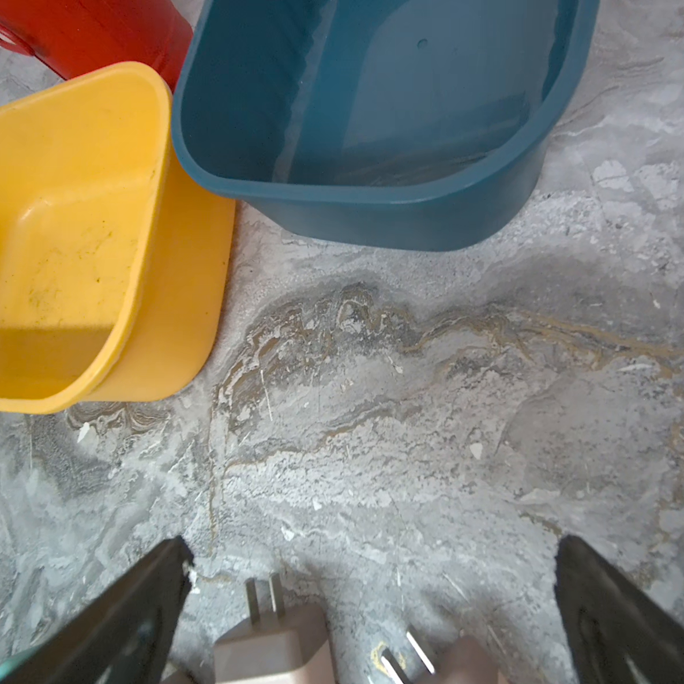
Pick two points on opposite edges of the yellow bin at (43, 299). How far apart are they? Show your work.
Actual size ≈ 17.3 cm
Edge pixels: (29, 412), (64, 83)
Size in pixels = √((64 − 29)² + (412 − 83)²) = 331 px
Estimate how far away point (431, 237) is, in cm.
15.9
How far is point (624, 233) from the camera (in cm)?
15.7
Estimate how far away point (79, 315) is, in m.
0.27
